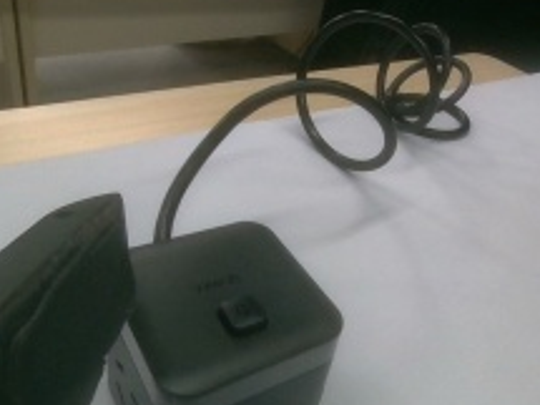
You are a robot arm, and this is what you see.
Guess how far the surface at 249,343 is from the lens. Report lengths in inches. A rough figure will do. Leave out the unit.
6
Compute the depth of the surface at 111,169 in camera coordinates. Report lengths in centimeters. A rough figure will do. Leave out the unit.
31
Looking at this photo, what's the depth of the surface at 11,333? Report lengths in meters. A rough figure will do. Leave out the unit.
0.06
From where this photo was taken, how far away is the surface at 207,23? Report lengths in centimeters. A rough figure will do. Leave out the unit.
156
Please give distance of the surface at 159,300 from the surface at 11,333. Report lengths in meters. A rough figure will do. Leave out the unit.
0.10
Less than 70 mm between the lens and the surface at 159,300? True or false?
False.
